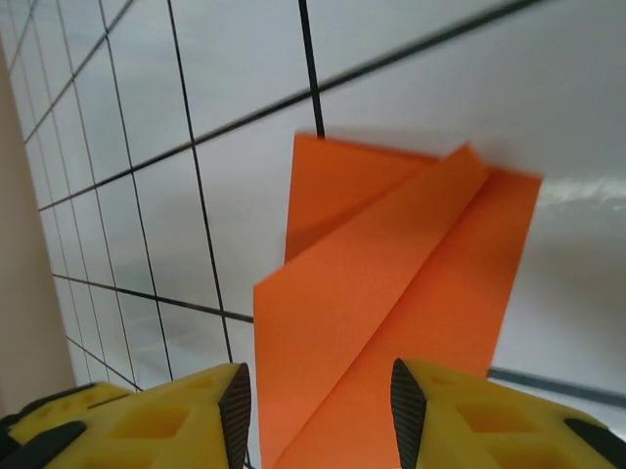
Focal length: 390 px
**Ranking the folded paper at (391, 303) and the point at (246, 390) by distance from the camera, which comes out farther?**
the folded paper at (391, 303)

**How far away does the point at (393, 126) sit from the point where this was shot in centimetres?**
12.6 cm

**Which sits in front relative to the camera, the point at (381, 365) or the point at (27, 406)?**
the point at (381, 365)

